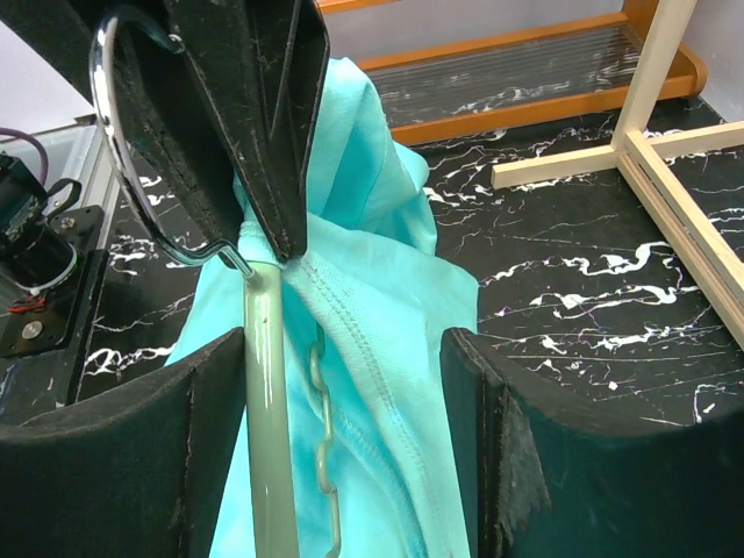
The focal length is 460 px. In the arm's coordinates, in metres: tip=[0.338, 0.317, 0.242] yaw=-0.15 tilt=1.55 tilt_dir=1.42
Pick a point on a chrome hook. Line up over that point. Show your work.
Chrome hook: pixel (221, 247)
Going straight down, the gripper lands at: (355, 360)
Error right in the picture: about -0.032 m
Error up in the picture: about 0.012 m
Picture right, in the arm's axes = (cos(yaw), sin(yaw)) = (cos(-0.15), sin(-0.15)) = (0.989, -0.149)
Picture up, in the arm's axes = (-sin(yaw), cos(yaw)) = (0.149, 0.989)
Move = error right * picture right + error up * picture up = -0.032 * (0.989, -0.149) + 0.012 * (0.149, 0.989) = (-0.030, 0.017) m
Goal = tip + move = (0.338, 0.317) + (-0.030, 0.017) = (0.308, 0.334) m
Distance to move = sqrt((-0.030)^2 + 0.017^2) = 0.034 m
Lined up before the move (within 0.02 m)? 0.034 >= 0.02, so no
